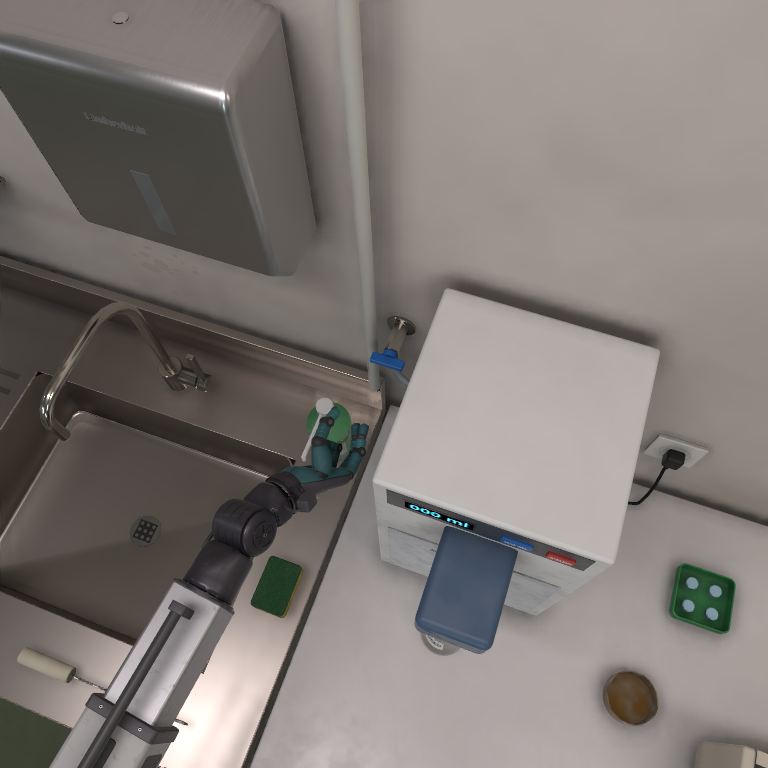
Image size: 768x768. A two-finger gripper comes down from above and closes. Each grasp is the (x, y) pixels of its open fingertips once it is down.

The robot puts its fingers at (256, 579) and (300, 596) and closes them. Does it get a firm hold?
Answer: Yes

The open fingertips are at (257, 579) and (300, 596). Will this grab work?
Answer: Yes

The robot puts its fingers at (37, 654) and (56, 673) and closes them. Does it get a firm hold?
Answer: No

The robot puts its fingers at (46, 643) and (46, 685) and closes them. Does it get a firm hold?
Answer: Yes

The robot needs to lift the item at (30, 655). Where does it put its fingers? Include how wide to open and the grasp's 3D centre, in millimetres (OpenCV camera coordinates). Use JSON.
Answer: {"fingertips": [[44, 680], [59, 652]], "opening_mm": 48, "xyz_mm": [-587, 499, 1212]}

